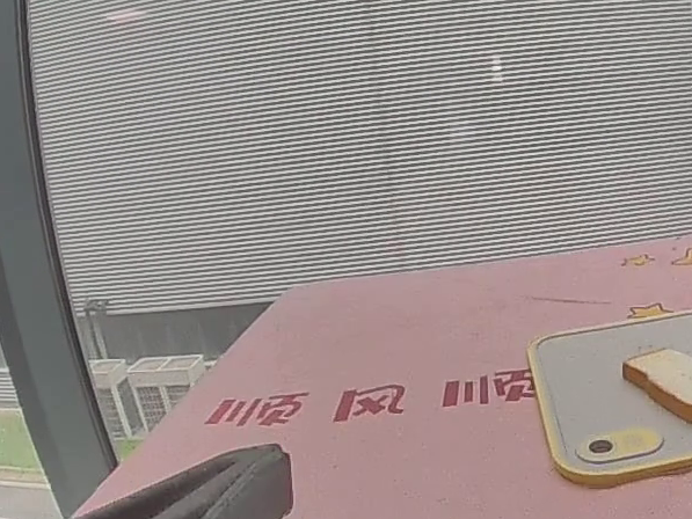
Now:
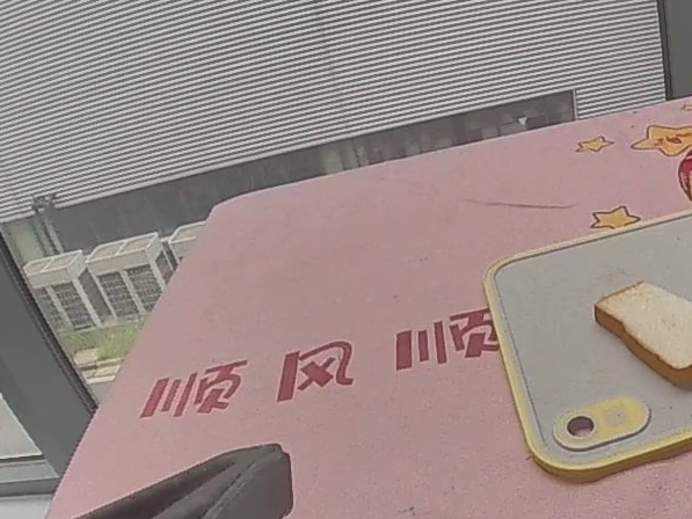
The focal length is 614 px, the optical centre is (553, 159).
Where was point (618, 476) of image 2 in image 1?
[630, 483]
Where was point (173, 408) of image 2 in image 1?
[236, 420]
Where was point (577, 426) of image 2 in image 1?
[598, 447]
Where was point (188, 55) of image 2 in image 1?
[273, 164]
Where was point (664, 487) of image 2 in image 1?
[670, 493]
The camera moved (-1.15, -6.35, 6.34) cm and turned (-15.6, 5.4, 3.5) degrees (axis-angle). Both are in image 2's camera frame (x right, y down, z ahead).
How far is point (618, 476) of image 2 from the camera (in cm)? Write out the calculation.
Match in image 1: (630, 483)
Lens distortion: too large to triangulate
Estimated depth ≈ 25.4 cm
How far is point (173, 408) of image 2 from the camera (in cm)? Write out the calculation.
Match in image 1: (236, 420)
Lens distortion: too large to triangulate
Estimated depth ≈ 32.6 cm
